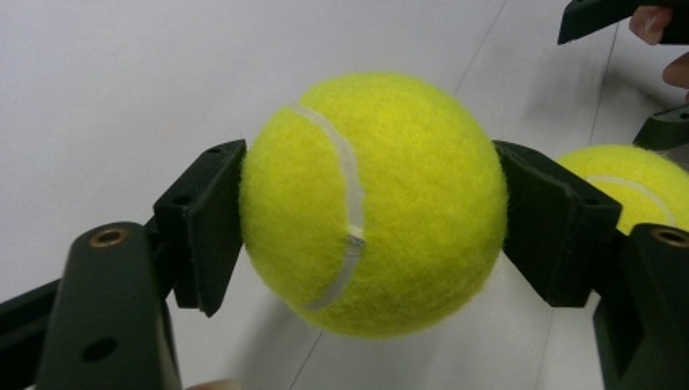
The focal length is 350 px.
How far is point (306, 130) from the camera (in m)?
0.078
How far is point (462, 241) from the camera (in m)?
0.074
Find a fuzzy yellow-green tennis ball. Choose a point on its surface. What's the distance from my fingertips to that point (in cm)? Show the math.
Where the fingertips would meet: pixel (360, 179), depth ≈ 10.8 cm
Fuzzy yellow-green tennis ball: pixel (374, 195), depth ≈ 7.2 cm
Ahead = object depth − fingertip depth = 7.2 − 10.8 = -3.6 cm
Right of the fingertips ≈ 0.1 cm
Down from the fingertips ≈ 0.5 cm
Straight-line distance = √(ahead² + right² + down²) = √((-3.6)² + 0.1² + 0.5²) = 3.6 cm
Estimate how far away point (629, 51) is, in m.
0.294
